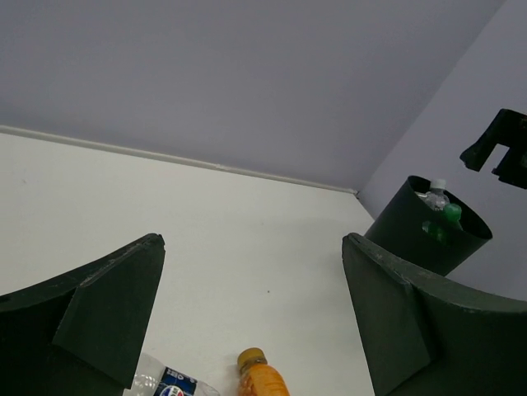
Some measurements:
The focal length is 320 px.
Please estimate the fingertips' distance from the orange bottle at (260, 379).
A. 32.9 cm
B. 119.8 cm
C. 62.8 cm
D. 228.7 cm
A
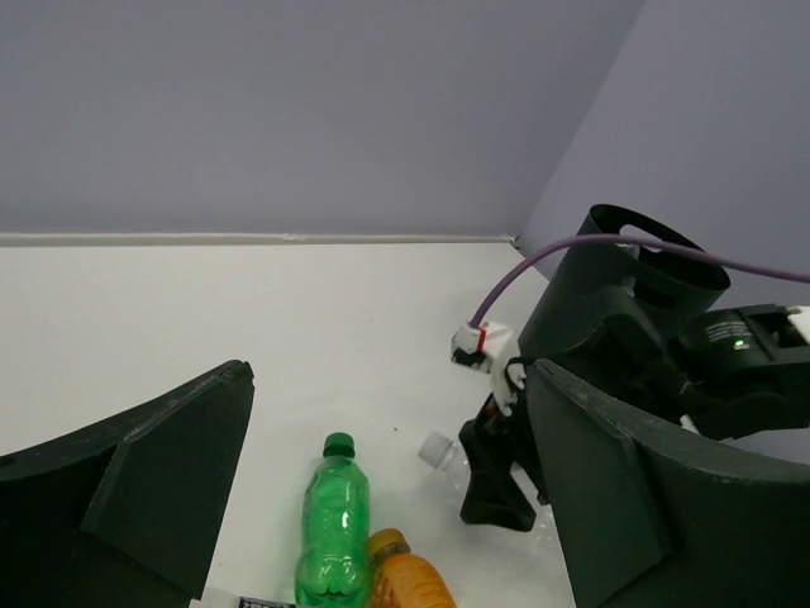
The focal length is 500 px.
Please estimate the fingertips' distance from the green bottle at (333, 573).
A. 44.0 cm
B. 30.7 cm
B
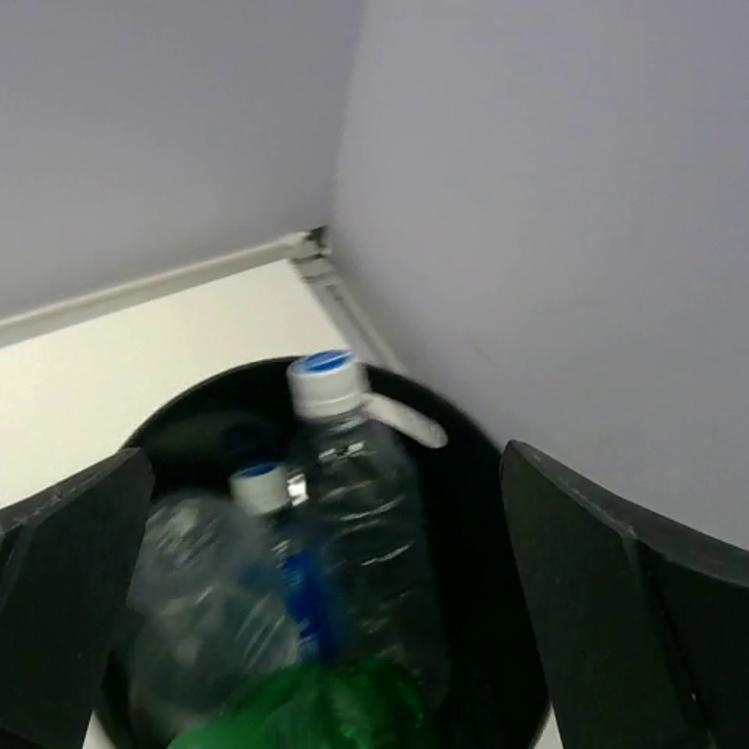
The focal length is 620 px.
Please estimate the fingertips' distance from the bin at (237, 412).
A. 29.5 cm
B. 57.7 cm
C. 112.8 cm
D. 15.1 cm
D
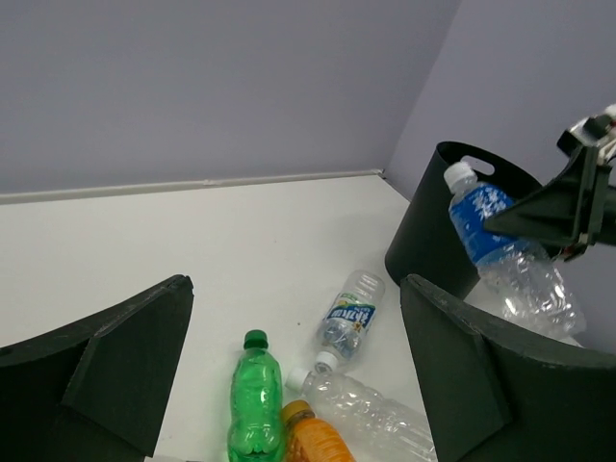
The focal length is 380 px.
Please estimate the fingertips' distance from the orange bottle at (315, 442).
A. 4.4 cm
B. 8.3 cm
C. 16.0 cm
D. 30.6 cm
D
